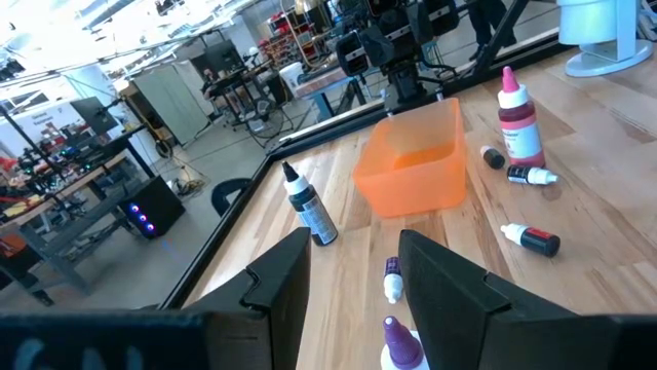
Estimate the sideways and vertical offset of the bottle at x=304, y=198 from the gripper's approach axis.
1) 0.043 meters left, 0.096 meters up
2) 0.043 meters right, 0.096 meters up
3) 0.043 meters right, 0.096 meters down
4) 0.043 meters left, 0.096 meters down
4
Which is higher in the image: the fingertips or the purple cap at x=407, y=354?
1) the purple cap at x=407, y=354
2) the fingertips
2
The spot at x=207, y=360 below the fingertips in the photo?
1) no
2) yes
2
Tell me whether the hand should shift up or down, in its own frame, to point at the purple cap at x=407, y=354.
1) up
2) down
2
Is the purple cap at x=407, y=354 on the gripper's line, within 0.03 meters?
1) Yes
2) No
2
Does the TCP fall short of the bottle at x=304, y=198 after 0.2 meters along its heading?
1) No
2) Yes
2
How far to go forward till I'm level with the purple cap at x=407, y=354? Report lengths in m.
0.014 meters
